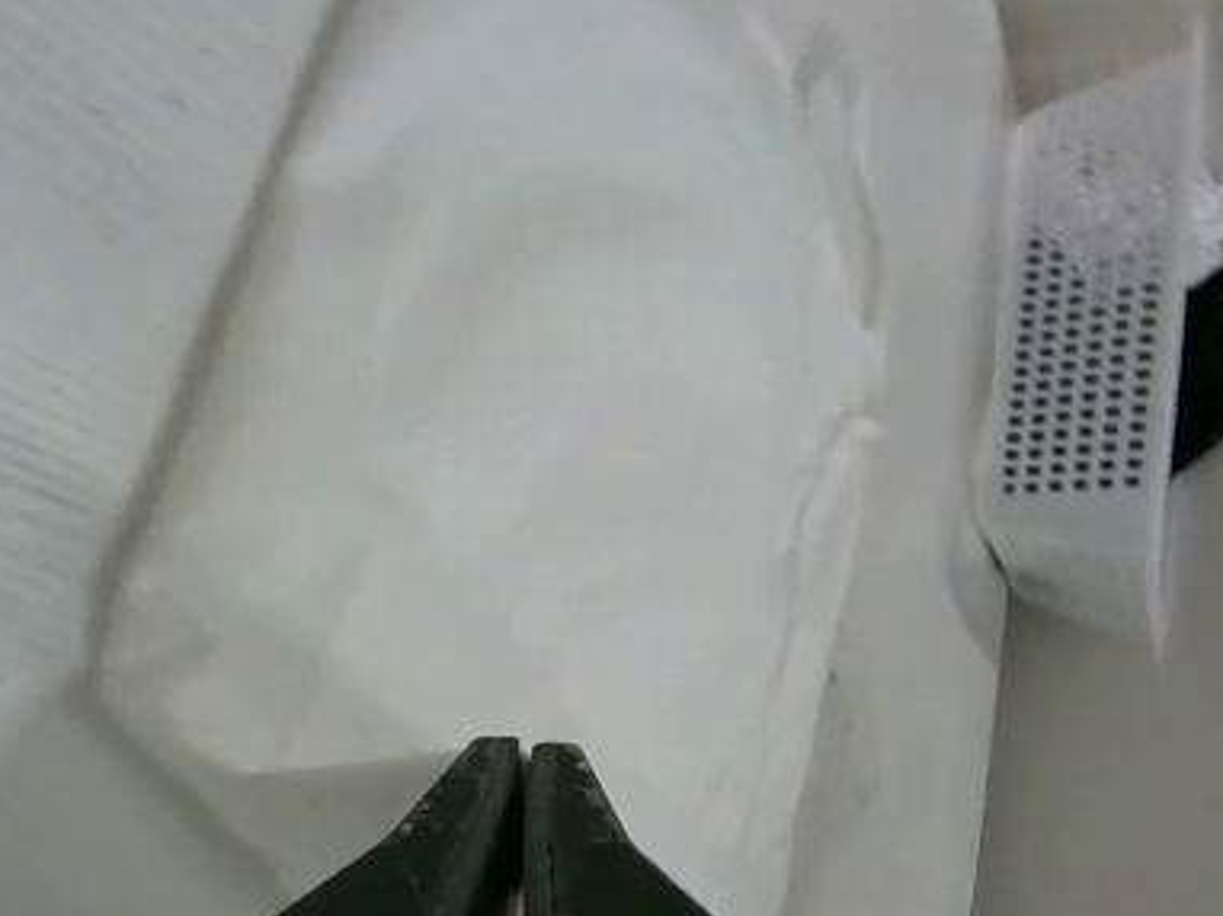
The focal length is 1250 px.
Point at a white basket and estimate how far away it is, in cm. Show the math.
Location: (1106, 161)
Edges: (1002, 331), (1180, 344)
Size in the image = sqrt((1180 - 1002)^2 + (344 - 331)^2) = 178 px
Real size ≈ 10.3 cm
Distance = focal length * real size / size in the image = 1250 * 10.3 / 178 = 72.3 cm
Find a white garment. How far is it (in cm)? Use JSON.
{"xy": [523, 466], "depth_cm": 29.4}
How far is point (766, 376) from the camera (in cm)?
42.7
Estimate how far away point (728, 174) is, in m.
0.387
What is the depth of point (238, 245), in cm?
20.9
